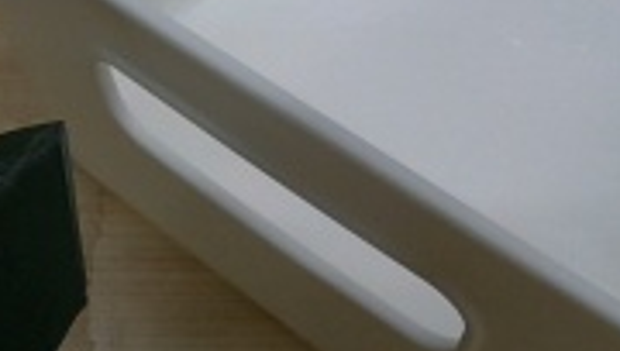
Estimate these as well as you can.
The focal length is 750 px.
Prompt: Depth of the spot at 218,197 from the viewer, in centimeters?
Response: 12.9

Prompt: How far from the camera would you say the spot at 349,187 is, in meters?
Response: 0.087

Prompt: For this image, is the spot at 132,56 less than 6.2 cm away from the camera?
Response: no

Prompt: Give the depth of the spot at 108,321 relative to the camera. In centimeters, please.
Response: 17.6

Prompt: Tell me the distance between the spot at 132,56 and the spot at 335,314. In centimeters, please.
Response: 5.6

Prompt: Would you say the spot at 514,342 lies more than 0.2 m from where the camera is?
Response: no

